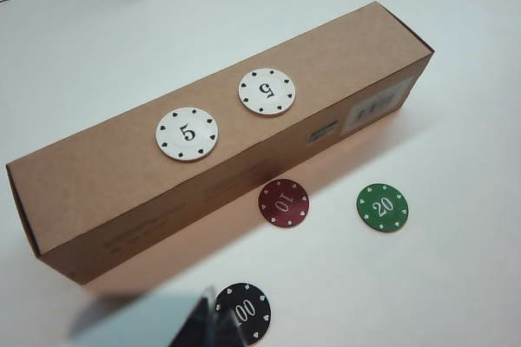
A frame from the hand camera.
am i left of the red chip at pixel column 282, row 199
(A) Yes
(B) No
A
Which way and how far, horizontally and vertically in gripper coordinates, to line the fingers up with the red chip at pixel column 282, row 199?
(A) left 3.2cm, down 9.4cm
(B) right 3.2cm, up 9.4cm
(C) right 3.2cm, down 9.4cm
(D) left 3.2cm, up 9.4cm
C
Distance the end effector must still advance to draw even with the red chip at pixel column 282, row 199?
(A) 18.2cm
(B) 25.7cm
A
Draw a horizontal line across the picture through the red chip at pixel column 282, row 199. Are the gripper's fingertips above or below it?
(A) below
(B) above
A
